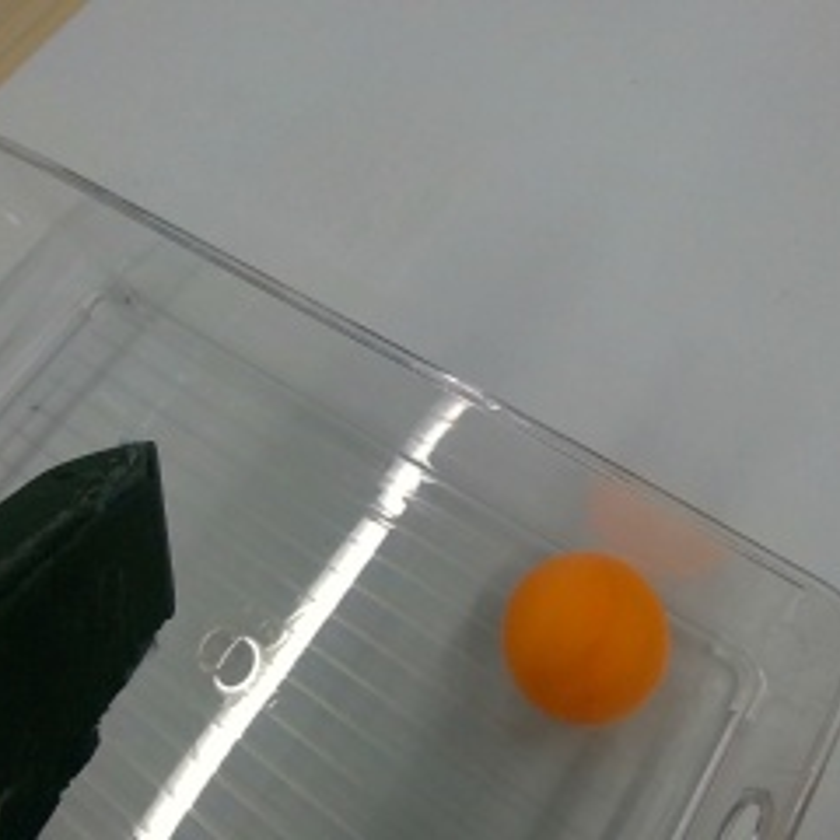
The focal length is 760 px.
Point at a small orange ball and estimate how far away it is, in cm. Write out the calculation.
Position in the image: (582, 621)
Endpoints: (586, 554), (586, 722)
Size in pixels = 722 - 554 = 168 px
True size: about 3.8 cm
Depth = focal length * true size / size in pixels = 760 * 3.8 / 168 = 17.2 cm
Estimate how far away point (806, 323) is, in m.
0.239
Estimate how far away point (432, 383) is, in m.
0.247
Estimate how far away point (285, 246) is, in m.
0.278
